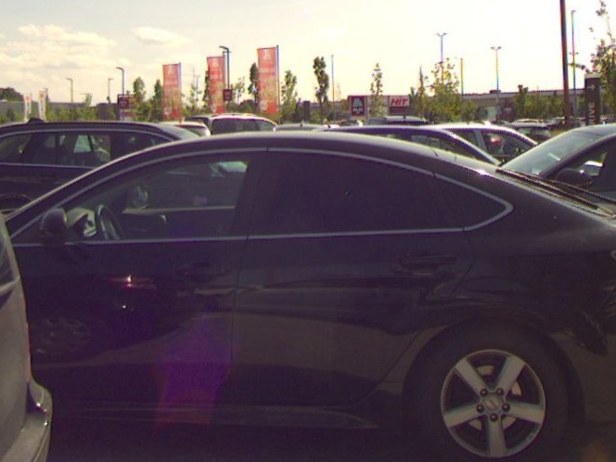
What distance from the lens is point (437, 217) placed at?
436 centimetres

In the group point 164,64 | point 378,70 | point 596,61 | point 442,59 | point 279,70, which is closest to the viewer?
point 596,61

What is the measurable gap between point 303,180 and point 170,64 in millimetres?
66178

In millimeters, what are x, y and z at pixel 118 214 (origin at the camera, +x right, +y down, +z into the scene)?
(-1152, -93, 5530)

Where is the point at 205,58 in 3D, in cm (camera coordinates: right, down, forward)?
(-722, -1163, 6364)

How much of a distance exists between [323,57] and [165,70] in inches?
496

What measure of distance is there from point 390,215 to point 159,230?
1880 mm

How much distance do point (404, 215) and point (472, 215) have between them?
0.30 meters

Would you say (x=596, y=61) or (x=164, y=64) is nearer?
(x=596, y=61)

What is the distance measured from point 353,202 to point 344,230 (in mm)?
211

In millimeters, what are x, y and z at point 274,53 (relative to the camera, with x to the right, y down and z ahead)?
(-2136, -10674, 56759)

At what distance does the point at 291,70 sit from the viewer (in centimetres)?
5374

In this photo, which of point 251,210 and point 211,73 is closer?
point 251,210

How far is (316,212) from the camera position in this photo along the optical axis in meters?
5.57

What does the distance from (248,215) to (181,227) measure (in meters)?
1.62

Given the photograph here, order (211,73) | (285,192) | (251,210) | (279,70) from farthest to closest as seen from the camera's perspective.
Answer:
(211,73) > (279,70) > (285,192) > (251,210)

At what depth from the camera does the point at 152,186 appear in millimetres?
4829

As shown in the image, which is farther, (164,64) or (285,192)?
(164,64)

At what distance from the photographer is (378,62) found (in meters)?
48.5

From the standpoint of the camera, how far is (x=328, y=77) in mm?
66665

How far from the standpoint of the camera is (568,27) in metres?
31.5

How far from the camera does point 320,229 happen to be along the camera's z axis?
5.59 metres

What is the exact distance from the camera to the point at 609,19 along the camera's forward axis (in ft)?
124
